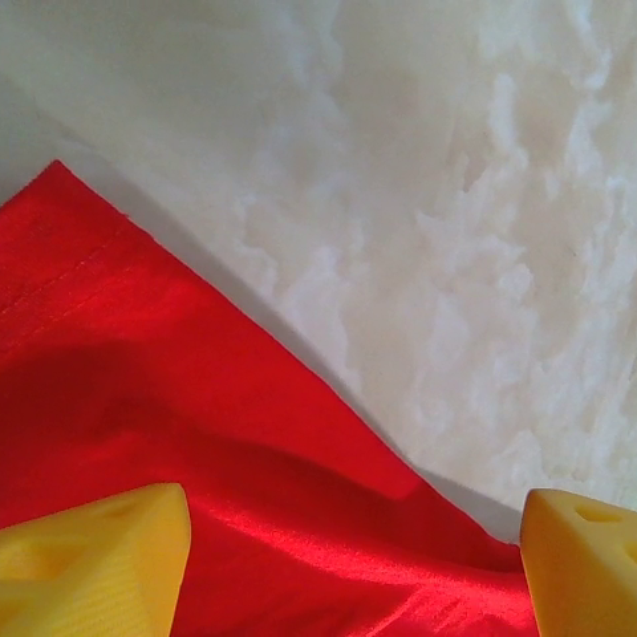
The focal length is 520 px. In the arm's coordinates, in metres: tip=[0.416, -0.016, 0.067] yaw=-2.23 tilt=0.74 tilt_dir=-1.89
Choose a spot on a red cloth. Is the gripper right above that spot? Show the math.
Red cloth: pixel (98, 374)
Going straight down, the gripper lands at: (234, 432)
Offset right in the picture: about -0.030 m
Offset up in the picture: about 0.020 m
Picture right, in the arm's axes = (cos(yaw), sin(yaw)) = (cos(-2.23), sin(-2.23)) = (-0.612, -0.790)
Picture up, in the arm's axes = (-sin(yaw), cos(yaw)) = (0.790, -0.612)
Move = offset right * picture right + offset up * picture up = -0.030 * (-0.612, -0.790) + 0.020 * (0.790, -0.612) = (0.034, 0.011) m
Target = tip + move = (0.416, -0.016) + (0.034, 0.011) = (0.450, -0.005) m
Length of the move = sqrt(0.034^2 + 0.011^2) = 0.036 m
Lined up (within 0.02 m)? 0.036 >= 0.02, so no
